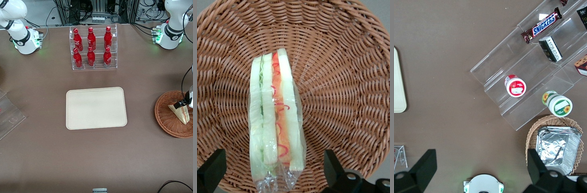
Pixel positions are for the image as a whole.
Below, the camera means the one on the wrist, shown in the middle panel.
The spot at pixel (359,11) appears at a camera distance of 187 millimetres.
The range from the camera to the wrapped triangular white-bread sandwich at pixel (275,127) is 152 millimetres.
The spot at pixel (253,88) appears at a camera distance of 180 millimetres.
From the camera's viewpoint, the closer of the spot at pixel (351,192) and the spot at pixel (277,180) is the spot at pixel (351,192).
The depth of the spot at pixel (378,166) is 218 millimetres.
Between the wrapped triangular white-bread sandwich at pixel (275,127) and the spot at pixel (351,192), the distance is 82 millimetres.
